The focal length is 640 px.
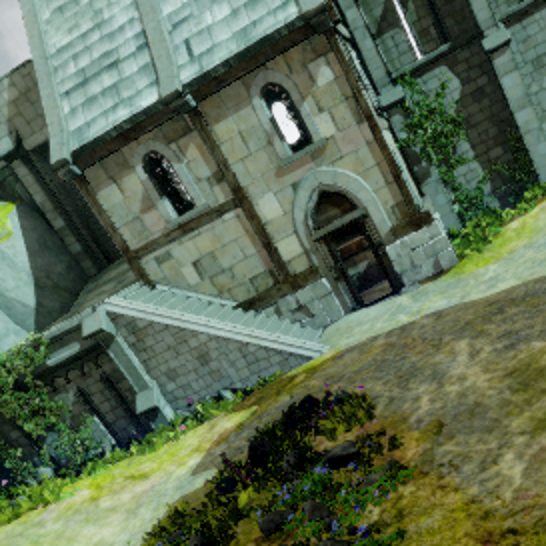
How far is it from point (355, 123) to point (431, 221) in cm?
334

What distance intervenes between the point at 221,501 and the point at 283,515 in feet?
7.34

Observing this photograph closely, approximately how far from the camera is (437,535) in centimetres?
669

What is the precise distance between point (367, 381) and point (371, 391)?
74 cm

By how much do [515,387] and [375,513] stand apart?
302cm

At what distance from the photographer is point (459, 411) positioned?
944 centimetres

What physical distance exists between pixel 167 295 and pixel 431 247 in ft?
26.3

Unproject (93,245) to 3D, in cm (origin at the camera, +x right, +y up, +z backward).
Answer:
(-637, 76, -2648)

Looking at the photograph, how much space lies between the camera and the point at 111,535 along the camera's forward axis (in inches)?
519

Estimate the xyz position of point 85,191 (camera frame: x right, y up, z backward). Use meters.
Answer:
(-5.11, 2.11, -20.77)

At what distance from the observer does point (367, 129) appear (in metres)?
18.5

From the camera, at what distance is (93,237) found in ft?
87.1

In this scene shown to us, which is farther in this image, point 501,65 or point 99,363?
point 501,65

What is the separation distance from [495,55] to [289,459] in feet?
52.2

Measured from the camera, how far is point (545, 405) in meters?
8.11

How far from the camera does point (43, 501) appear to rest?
1508 cm

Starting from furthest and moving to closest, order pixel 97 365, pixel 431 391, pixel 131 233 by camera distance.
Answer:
pixel 131 233, pixel 97 365, pixel 431 391

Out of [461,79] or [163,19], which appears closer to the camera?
[163,19]

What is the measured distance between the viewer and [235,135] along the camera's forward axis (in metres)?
19.4

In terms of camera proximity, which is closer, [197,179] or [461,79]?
[197,179]

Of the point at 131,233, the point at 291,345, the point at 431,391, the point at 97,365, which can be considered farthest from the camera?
the point at 131,233

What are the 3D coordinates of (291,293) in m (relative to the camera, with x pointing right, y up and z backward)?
(0.65, -0.68, -19.82)

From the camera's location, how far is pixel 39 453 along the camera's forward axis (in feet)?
67.2
